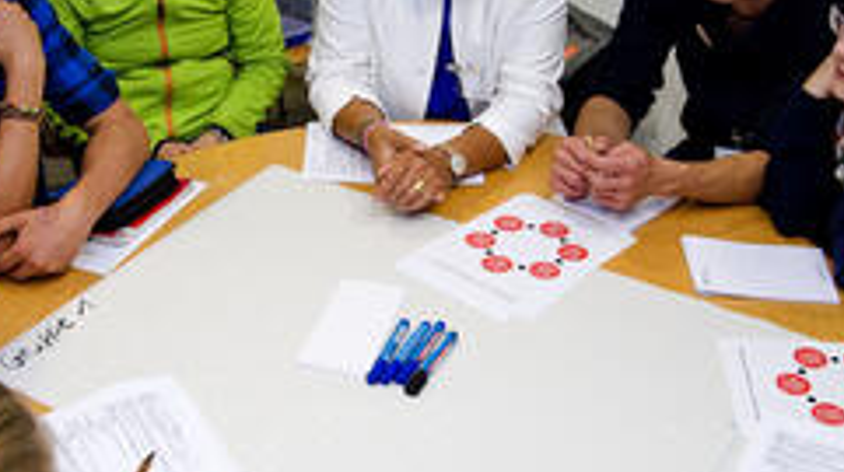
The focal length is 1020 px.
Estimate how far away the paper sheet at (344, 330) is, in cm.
165.6
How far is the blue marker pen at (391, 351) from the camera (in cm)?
157.8
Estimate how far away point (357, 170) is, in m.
2.164
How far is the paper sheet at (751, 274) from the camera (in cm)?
183.8
